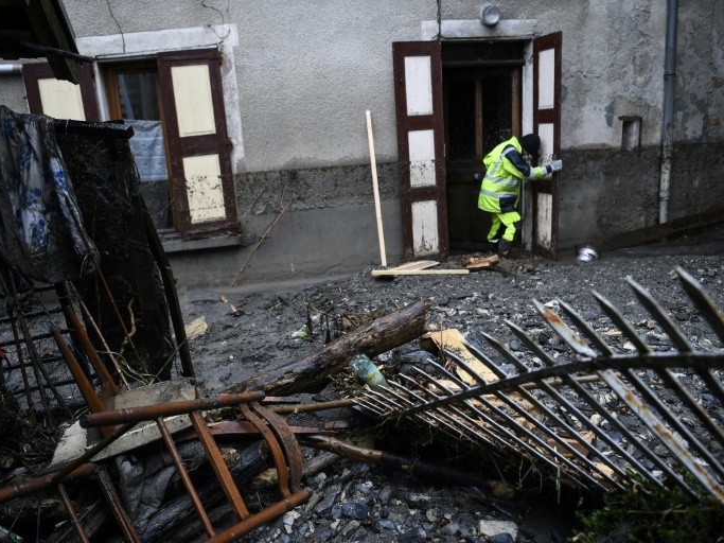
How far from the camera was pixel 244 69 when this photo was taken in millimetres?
6478

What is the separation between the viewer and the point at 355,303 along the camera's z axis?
5.66 m

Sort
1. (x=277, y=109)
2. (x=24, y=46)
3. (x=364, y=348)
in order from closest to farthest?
(x=24, y=46) → (x=364, y=348) → (x=277, y=109)

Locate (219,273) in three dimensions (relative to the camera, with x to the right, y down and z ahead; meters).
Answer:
(-1.75, 0.02, 6.84)

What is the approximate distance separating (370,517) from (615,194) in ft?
21.8

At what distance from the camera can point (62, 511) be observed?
2605 millimetres

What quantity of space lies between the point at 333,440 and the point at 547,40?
587cm

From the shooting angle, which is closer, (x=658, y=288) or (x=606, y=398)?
(x=606, y=398)

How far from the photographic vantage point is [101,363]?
2912 mm

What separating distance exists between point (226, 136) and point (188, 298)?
196 cm

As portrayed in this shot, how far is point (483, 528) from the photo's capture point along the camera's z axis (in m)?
2.56

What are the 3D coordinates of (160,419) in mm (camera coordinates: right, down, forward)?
(-845, 620, 2319)

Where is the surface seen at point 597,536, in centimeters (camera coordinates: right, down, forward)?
(75, 85, 180)

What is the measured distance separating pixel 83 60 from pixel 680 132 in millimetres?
7875

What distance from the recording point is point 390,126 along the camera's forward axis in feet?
22.9

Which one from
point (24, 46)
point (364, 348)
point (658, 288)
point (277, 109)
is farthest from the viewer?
point (277, 109)

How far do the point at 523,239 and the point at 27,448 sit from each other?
6.49 m

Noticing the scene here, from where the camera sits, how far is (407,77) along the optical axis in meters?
6.80

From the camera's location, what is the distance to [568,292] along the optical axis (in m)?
5.65

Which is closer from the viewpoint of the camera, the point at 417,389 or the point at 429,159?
the point at 417,389

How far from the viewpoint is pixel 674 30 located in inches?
298

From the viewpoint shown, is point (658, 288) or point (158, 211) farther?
point (158, 211)

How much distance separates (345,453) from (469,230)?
5644 mm
